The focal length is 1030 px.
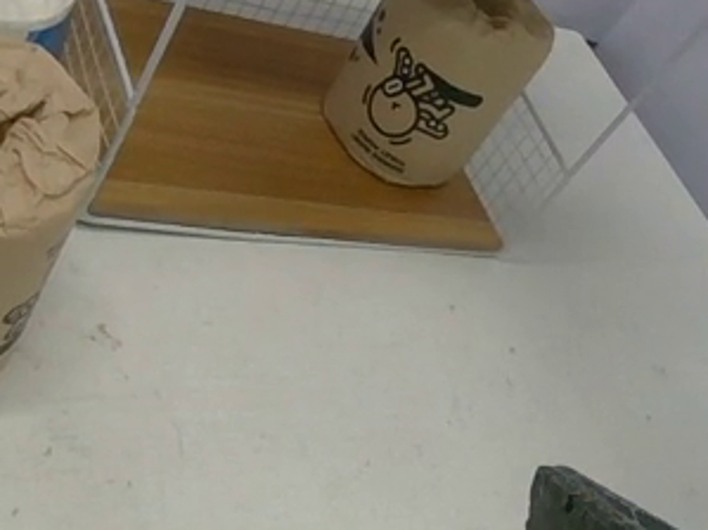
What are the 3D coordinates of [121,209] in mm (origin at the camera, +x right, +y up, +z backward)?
(-123, 29, -536)

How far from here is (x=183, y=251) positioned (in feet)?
1.82

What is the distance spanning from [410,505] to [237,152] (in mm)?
234

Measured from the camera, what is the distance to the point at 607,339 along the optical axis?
0.71 meters

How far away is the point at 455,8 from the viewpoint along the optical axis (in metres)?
0.61

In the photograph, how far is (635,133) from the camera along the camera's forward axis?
3.093 feet

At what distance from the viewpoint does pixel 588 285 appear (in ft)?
2.43

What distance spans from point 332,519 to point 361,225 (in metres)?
0.20

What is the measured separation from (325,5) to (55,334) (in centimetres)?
40.4

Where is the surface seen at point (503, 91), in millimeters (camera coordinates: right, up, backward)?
(87, 102, -635)

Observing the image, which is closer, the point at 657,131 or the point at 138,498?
the point at 138,498

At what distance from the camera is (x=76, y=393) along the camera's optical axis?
1.505 ft

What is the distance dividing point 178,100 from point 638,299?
364mm

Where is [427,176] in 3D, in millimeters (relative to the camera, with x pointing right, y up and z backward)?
(45, 55, -672)

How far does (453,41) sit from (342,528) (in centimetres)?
28.7

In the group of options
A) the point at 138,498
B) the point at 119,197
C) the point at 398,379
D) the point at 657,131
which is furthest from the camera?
the point at 657,131

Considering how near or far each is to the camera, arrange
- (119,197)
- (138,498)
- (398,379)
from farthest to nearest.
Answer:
1. (398,379)
2. (119,197)
3. (138,498)

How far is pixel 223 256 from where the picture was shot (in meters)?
0.57

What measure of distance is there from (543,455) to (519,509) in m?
0.05

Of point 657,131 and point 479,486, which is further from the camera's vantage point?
point 657,131

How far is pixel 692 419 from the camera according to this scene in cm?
70.0

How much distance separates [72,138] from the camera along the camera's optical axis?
38.6 cm

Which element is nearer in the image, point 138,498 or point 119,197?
point 138,498
